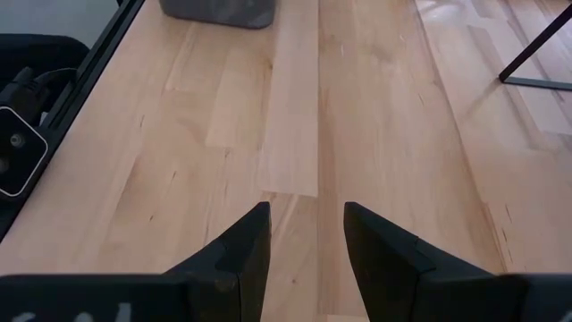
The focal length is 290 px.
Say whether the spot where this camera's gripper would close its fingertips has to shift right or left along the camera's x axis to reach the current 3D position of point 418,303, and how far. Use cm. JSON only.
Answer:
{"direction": "right", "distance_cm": 1.8}

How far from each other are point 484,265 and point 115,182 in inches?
10.77

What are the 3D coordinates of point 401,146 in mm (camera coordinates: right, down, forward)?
(105, -15, 259)

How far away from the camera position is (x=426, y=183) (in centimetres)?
24.1

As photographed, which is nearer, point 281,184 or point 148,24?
point 281,184

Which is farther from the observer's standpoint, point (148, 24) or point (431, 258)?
point (148, 24)

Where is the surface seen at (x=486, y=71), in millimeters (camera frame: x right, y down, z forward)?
(239, -108, 338)

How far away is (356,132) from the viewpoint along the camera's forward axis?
0.261 metres

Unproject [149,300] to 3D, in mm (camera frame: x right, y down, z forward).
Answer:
(-16, 17, 35)

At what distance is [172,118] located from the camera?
0.244 metres

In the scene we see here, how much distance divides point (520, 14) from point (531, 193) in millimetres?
330

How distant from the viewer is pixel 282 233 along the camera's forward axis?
0.665 ft

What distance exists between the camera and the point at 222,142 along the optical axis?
0.238m

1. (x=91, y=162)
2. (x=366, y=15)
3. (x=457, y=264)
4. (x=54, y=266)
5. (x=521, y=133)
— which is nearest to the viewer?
(x=457, y=264)

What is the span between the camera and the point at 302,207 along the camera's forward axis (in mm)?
215

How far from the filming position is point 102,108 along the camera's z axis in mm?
241

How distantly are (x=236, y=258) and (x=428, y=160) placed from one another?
236mm

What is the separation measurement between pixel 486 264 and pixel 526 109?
0.201m

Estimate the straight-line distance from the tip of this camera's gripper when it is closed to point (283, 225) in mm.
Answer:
101

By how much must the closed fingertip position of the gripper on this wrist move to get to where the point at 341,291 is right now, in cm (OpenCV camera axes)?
(2.7, 6.5, 7.8)

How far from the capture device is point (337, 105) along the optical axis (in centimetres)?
27.7

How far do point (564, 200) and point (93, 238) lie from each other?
373 millimetres

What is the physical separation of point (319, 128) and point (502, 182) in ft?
0.549

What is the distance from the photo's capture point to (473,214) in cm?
23.1

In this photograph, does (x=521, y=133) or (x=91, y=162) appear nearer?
(x=91, y=162)

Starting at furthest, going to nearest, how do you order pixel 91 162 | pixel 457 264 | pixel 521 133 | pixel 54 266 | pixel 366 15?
pixel 366 15, pixel 521 133, pixel 91 162, pixel 54 266, pixel 457 264

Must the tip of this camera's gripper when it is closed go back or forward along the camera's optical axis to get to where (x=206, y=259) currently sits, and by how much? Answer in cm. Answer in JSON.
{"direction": "back", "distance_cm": 4.6}
